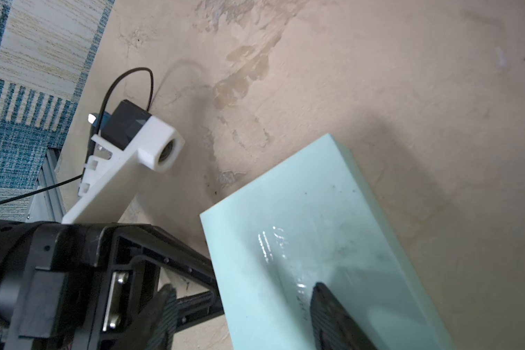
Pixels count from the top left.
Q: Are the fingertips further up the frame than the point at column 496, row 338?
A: yes
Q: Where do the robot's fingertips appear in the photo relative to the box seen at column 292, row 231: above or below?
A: below
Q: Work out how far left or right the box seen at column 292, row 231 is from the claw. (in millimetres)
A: right: 24 millimetres
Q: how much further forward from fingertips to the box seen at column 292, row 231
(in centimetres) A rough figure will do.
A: approximately 3 centimetres
